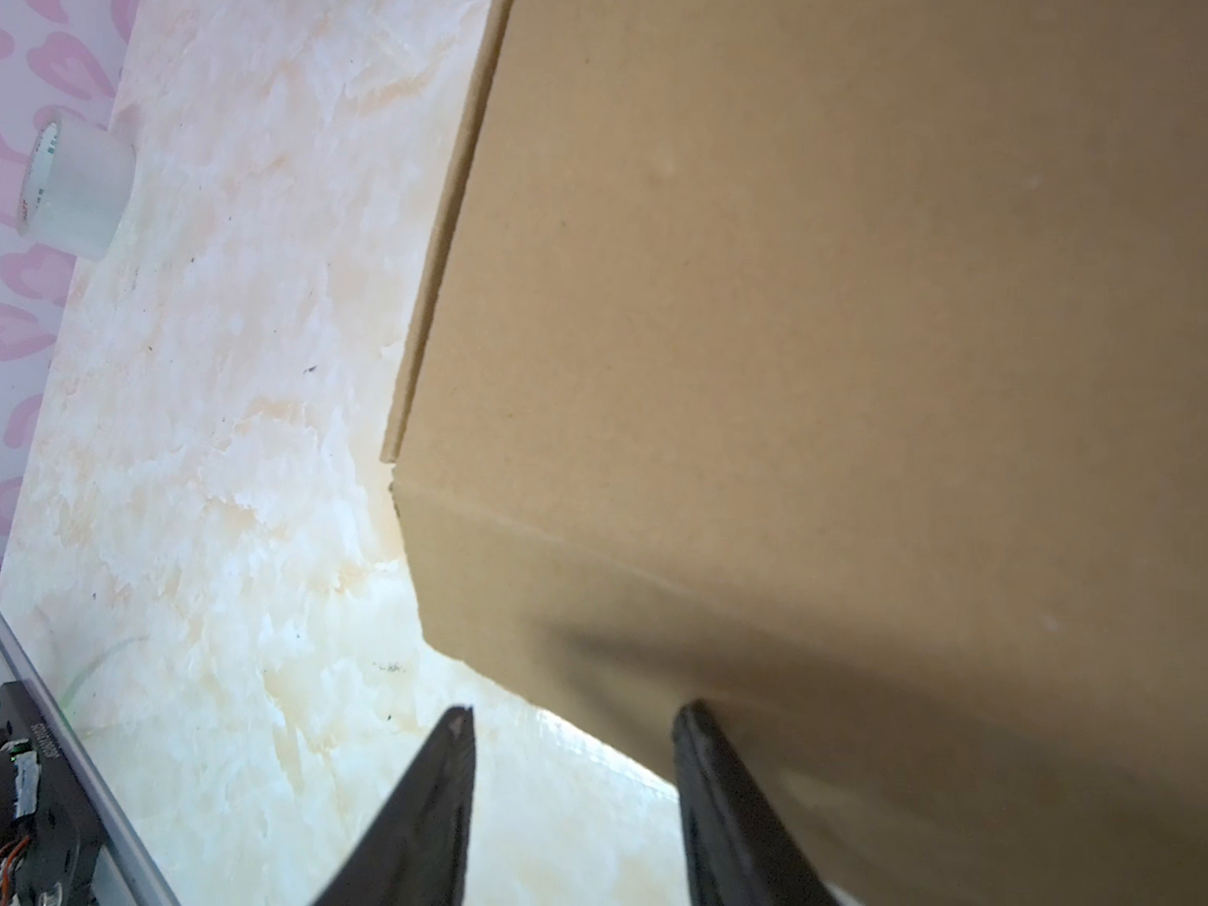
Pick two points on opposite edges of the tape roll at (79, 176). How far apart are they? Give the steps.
Real size: about 9.4 cm
Edge pixels: (54, 246), (97, 126)
Size in the image = sqrt((97 - 54)^2 + (246 - 126)^2) = 127 px
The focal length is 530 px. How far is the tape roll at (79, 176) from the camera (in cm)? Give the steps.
Distance = focal length * real size / size in the image = 530 * 9.4 / 127 = 39.2 cm
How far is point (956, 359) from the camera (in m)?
0.071
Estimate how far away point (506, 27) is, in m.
0.123
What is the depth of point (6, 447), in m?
0.533
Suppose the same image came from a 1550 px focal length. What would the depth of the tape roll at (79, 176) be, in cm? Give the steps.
Distance = focal length * real size / size in the image = 1550 * 9.4 / 127 = 114.7 cm
